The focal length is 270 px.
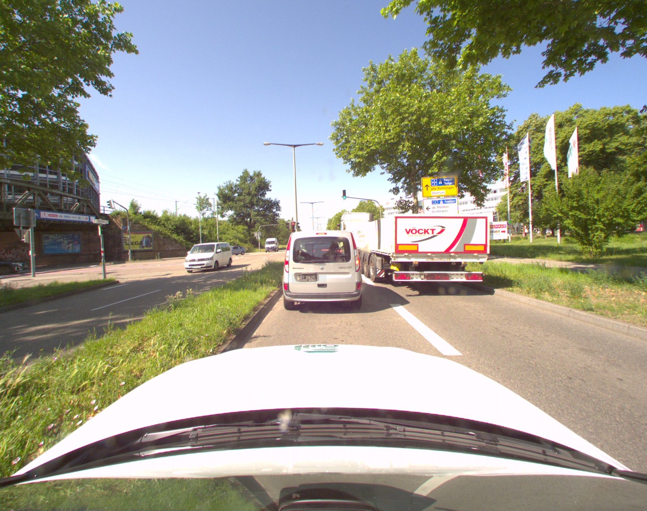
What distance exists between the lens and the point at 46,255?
32884 millimetres

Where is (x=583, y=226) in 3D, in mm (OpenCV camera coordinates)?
(14197, -1604, 15656)

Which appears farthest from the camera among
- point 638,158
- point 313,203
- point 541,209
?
point 313,203

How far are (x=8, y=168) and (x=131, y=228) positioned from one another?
2977 centimetres

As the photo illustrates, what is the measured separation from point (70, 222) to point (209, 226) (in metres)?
28.6

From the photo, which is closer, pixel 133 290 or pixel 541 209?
pixel 133 290

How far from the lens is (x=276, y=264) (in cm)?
1470

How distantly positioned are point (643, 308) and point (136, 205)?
5126 centimetres

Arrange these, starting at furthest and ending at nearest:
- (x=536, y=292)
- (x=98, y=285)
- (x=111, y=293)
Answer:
(x=98, y=285), (x=111, y=293), (x=536, y=292)

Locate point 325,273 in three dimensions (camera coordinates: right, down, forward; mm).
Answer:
(20, 360, 5868)

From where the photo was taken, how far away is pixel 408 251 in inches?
286

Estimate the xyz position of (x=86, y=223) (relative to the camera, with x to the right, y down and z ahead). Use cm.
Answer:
(-3059, -404, 3378)

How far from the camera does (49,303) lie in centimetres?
896

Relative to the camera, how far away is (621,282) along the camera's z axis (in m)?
7.95

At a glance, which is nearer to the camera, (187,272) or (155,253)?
(187,272)

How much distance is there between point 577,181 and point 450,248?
40.3 feet

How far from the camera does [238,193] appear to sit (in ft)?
239

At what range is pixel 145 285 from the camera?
12174 millimetres

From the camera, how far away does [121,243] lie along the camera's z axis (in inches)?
1458

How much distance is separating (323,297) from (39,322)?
21.9 ft

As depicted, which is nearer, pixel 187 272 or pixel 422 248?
pixel 422 248

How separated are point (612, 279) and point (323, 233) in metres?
8.64

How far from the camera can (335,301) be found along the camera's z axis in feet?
21.5
